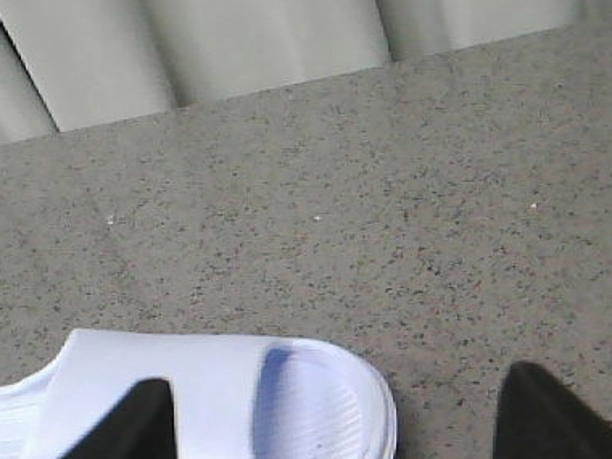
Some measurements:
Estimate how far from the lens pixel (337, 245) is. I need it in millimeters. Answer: ~415mm
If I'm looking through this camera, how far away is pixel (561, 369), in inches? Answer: ~12.3in
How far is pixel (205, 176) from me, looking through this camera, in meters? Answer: ~0.510m
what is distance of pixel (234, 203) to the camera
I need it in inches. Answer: ~18.7in
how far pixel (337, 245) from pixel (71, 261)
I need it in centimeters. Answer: ~16.4cm
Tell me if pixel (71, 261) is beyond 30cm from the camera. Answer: yes
